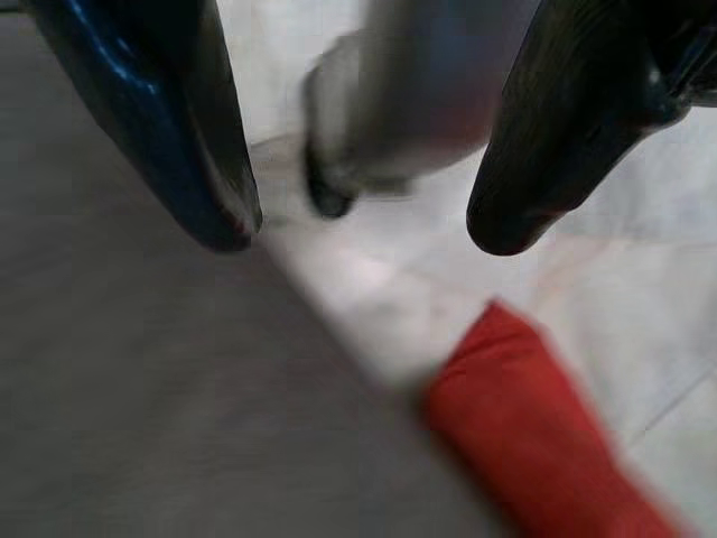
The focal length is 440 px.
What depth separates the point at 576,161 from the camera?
6.5cm

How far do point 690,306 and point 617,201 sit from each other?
240mm

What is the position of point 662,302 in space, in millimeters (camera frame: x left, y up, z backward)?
(-499, -57, -727)

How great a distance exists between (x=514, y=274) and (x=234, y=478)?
1.831 ft

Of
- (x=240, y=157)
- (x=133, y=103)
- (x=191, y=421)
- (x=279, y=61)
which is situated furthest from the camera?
(x=279, y=61)

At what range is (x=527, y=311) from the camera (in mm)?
664

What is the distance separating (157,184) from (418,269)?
1.915 feet

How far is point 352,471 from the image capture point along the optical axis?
0.684ft

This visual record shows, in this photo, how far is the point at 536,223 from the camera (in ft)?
0.275

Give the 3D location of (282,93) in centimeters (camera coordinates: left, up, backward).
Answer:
(10.5, 23.5, -59.7)

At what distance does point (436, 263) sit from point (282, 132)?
28.1cm

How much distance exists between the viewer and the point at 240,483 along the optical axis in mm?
180

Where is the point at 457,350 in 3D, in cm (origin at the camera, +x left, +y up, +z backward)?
(-12.3, -10.4, -56.2)

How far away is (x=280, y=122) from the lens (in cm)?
60.0

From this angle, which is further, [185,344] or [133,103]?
[185,344]

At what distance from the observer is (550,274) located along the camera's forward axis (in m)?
0.667

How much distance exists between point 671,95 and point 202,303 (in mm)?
181

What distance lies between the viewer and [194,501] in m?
0.171

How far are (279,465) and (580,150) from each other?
17.5 centimetres

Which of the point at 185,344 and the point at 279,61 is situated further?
the point at 279,61

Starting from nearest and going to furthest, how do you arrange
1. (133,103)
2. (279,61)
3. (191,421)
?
(133,103), (191,421), (279,61)

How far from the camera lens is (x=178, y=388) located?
17.8 cm

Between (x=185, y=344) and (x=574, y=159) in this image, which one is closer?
(x=574, y=159)
